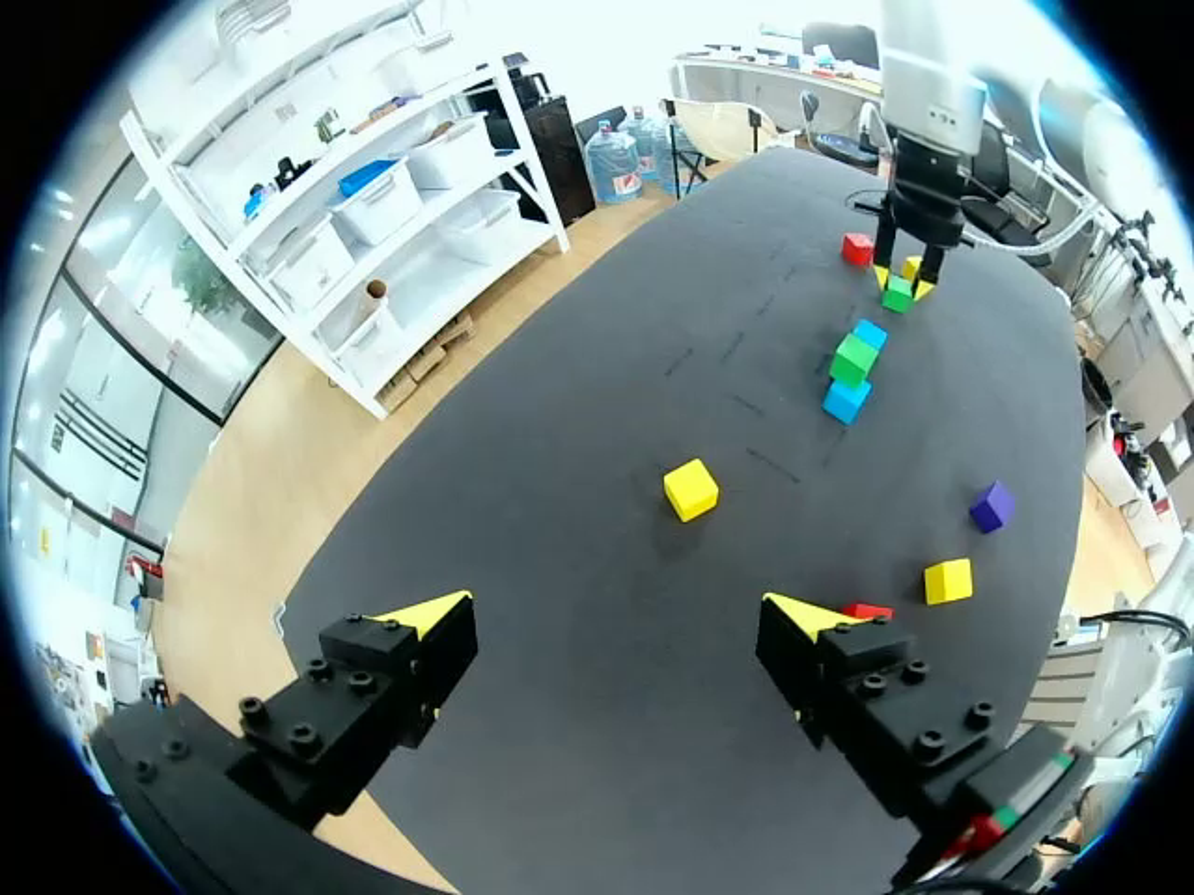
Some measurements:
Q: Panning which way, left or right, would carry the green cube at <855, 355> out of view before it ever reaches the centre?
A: left
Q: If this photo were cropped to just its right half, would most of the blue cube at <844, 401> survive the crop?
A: yes
